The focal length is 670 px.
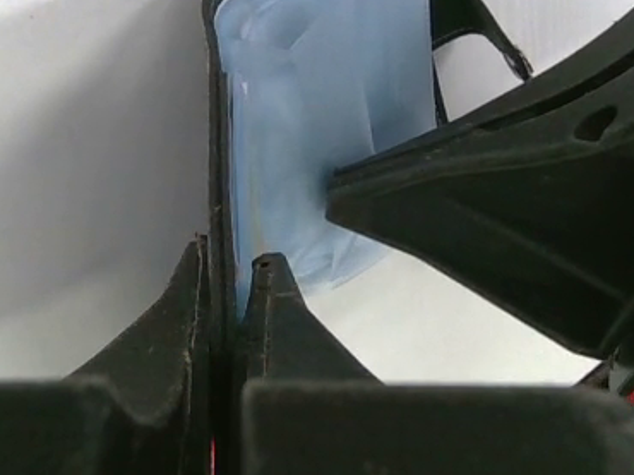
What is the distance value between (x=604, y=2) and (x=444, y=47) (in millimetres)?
89

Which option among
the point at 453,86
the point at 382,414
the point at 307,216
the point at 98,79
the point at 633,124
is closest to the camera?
the point at 382,414

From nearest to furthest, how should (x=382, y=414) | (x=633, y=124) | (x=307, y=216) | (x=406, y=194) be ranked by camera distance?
1. (x=382, y=414)
2. (x=633, y=124)
3. (x=406, y=194)
4. (x=307, y=216)

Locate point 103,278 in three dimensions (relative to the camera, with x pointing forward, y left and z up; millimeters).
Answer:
(173, 56, -11)

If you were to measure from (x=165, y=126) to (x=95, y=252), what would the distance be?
0.121 feet

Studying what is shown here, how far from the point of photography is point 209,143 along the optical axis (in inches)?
6.47

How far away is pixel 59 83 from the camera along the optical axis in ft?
0.490

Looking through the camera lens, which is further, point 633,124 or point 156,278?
point 156,278

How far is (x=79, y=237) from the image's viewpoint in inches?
6.51

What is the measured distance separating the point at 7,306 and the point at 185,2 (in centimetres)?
8.6

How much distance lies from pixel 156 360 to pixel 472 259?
0.380 feet

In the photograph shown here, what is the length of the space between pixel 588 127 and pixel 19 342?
14.2 centimetres

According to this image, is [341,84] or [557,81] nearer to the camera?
[557,81]

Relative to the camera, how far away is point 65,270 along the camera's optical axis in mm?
166

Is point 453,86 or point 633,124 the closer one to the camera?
point 633,124

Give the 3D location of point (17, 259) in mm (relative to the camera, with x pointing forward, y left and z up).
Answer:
(158, 72, -5)

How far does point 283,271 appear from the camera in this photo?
126mm

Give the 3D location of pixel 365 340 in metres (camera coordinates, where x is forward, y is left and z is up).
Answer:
(0.242, -0.017, -0.036)

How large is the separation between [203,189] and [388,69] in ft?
0.207

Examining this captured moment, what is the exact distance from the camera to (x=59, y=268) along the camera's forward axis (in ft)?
0.540

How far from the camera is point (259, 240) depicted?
188 millimetres

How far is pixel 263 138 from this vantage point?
17.5cm

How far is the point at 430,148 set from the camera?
0.173 m
